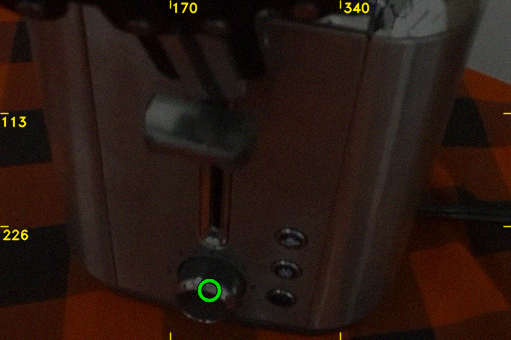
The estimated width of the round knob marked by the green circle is 2.4 cm.
